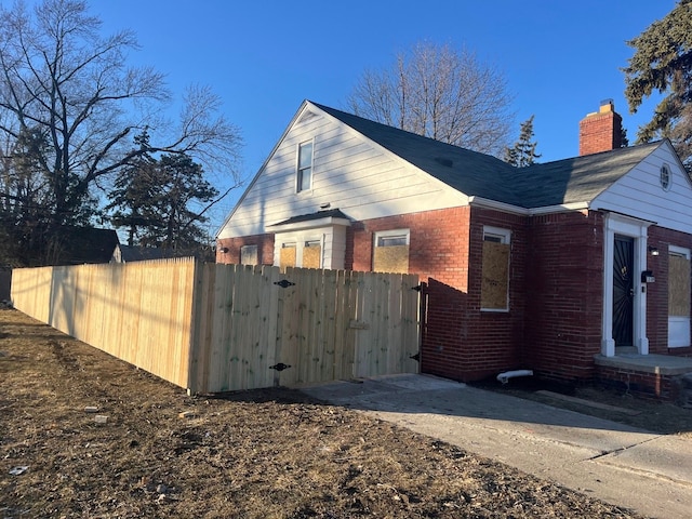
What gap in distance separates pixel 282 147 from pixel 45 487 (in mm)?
12111

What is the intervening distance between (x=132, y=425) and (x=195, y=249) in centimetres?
3289

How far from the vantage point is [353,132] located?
38.9 feet

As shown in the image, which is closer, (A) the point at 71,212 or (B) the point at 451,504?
(B) the point at 451,504

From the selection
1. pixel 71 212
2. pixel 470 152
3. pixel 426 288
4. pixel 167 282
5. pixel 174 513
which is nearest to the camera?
pixel 174 513

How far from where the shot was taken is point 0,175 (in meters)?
31.2

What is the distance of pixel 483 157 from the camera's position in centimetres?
1434

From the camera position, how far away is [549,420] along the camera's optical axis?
6.34 meters

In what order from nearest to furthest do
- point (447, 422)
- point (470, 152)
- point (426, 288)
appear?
point (447, 422)
point (426, 288)
point (470, 152)

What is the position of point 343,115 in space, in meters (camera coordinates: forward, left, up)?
(13.04, 0.07, 3.78)

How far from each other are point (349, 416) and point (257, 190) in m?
10.9

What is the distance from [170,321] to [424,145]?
27.1 feet

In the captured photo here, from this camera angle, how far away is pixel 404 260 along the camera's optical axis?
10.0m

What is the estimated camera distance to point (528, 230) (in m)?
9.62

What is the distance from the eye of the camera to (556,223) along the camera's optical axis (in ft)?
30.0

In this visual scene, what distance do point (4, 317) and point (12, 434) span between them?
17.1m

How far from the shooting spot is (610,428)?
604cm

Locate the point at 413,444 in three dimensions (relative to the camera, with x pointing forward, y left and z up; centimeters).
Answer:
(493, -67, -183)

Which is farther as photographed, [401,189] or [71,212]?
[71,212]

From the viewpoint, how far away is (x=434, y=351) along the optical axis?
918 centimetres

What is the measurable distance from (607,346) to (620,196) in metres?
2.87

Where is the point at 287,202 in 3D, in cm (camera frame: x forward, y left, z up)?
(1412, 167, 161)

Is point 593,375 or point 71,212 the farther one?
point 71,212
